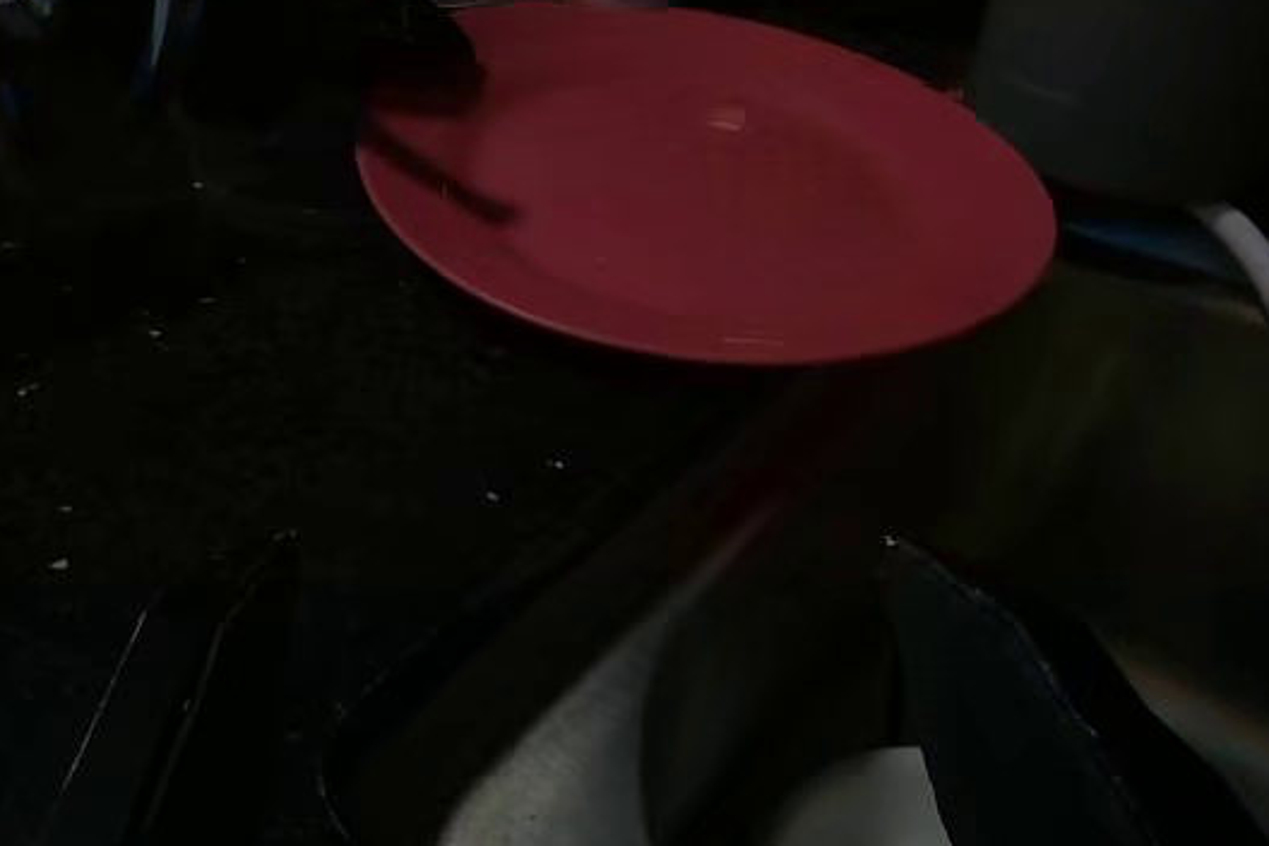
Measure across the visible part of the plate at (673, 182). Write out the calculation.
Actual span ≈ 20.7 cm
Opposite edges: (374, 122), (1046, 257)
Span in the image = √((1046 - 374)² + (257 - 122)²) = 685 px
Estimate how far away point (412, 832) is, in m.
0.166
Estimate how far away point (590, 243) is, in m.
0.296
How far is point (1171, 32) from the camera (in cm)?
32.1
